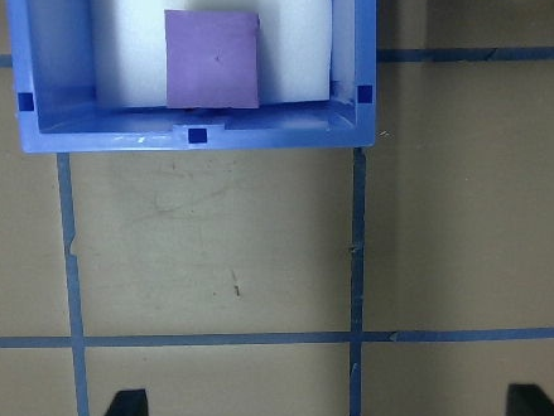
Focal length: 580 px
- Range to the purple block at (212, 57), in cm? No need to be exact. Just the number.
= 39
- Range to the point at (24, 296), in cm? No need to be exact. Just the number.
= 51
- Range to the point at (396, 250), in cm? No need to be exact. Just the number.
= 49
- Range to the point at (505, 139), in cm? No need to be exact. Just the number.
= 47
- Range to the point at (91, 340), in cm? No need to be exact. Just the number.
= 52
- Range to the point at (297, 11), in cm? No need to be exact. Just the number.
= 42
